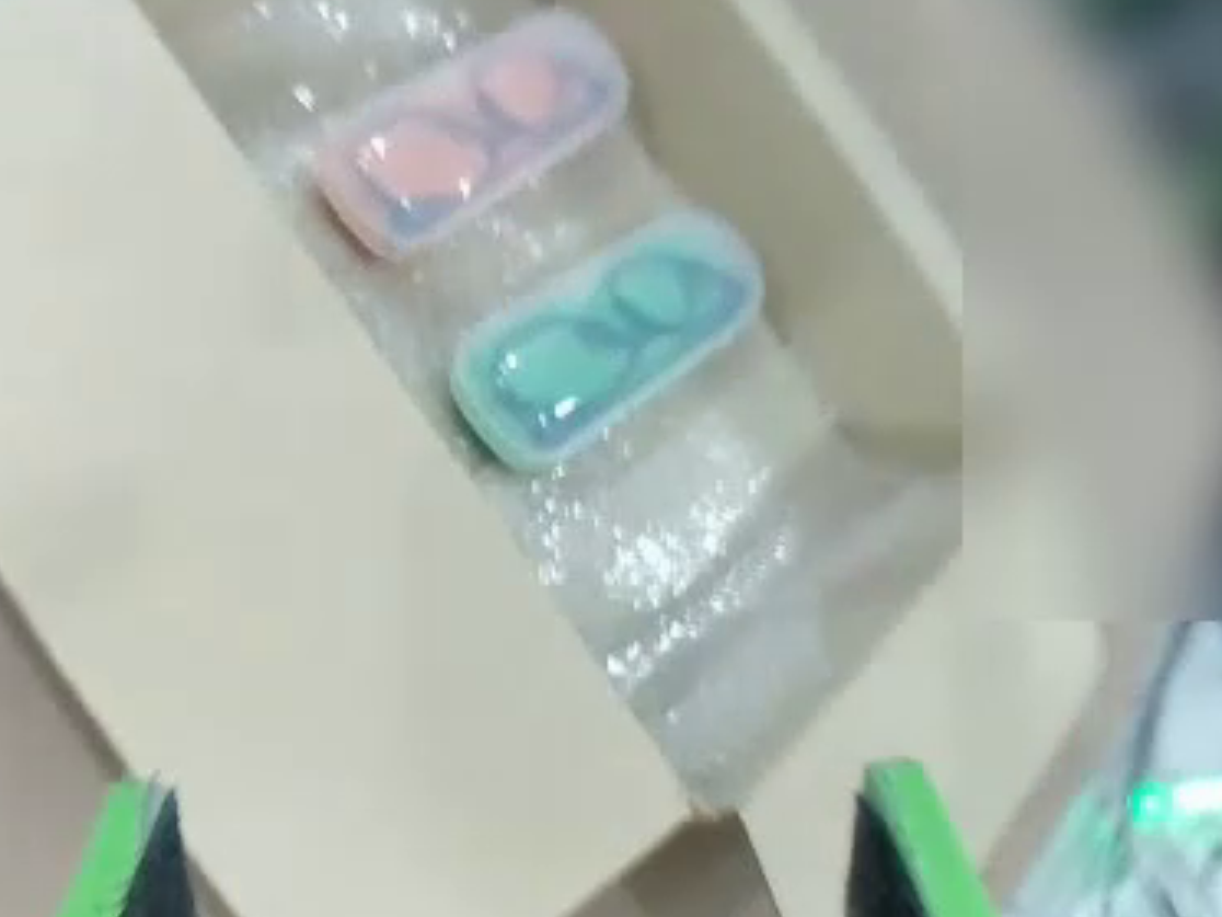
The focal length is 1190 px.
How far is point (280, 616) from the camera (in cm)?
34.1
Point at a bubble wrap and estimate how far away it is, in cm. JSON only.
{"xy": [711, 543], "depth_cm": 50.3}
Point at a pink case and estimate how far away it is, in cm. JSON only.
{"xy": [484, 123], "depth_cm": 48.8}
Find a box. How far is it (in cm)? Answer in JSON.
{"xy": [405, 879], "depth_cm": 33.8}
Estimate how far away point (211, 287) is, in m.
0.350
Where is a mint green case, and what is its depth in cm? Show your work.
Position in the image: (556, 369)
Edge pixels: (567, 273), (649, 396)
Span in pixels = √((649 - 567)² + (396 - 273)²) = 148 px
True span ≈ 6.5 cm
Depth = focal length · true span / span in pixels = 1190 · 6.5 / 148 = 52.3 cm
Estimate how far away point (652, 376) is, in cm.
49.2
